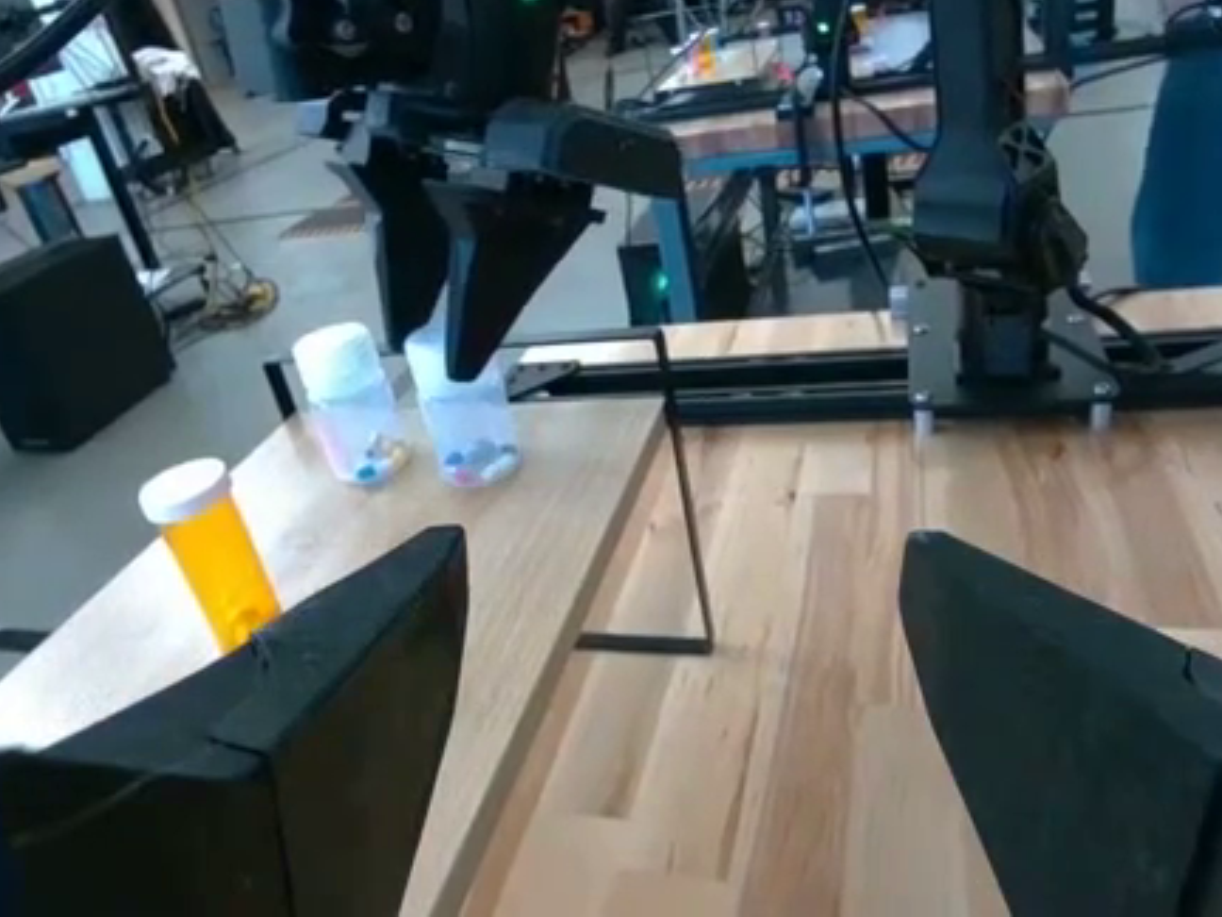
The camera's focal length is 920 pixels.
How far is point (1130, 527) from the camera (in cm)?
48.2
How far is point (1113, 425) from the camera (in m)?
0.567
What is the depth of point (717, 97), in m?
1.664
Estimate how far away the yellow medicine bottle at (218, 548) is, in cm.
26.6
